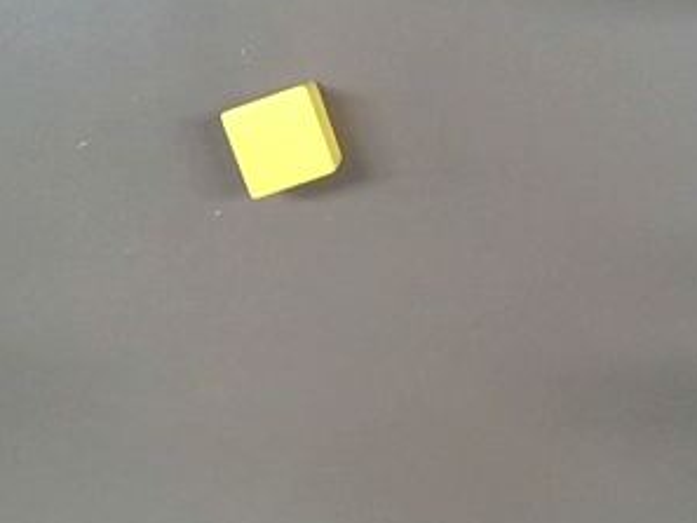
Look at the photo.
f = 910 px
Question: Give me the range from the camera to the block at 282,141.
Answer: Roughly 18.8 inches.

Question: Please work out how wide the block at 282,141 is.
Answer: Roughly 2.2 inches.

